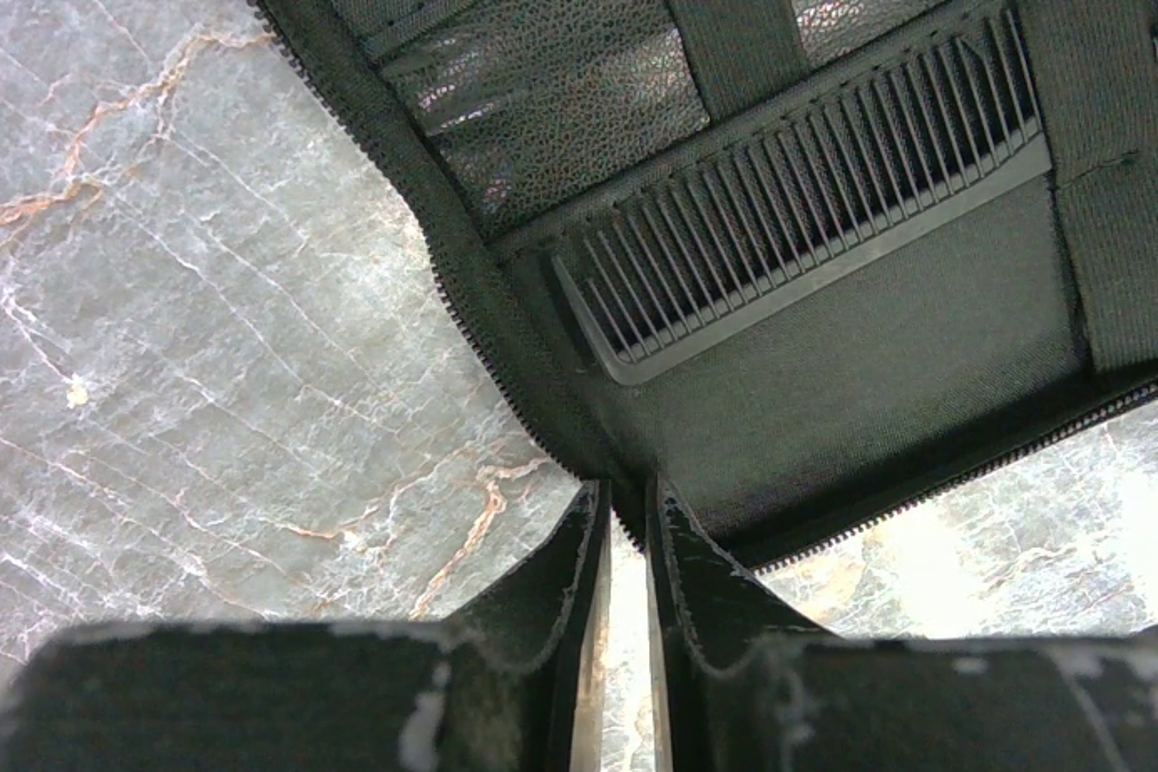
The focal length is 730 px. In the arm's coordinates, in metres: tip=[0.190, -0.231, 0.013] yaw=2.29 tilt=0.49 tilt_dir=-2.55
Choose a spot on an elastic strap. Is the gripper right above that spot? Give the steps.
Elastic strap: pixel (1125, 225)
Where the gripper would land: (626, 478)
Offset right in the image ≈ 0.090 m
Offset up in the image ≈ 0.054 m
Image right, in the arm's axes = (cos(yaw), sin(yaw)) = (cos(2.29), sin(2.29)) = (-0.659, 0.752)
Image up, in the arm's axes = (-sin(yaw), cos(yaw)) = (-0.752, -0.659)
Move = offset right × image right + offset up × image up = 0.090 × (-0.659, 0.752) + 0.054 × (-0.752, -0.659) = (-0.100, 0.032) m
Goal = tip + move = (0.190, -0.231) + (-0.100, 0.032) = (0.090, -0.199) m
Length of the move = √((-0.100)² + 0.032²) = 0.105 m
Lined up (within 0.02 m)? 0.105 ≥ 0.02, so no
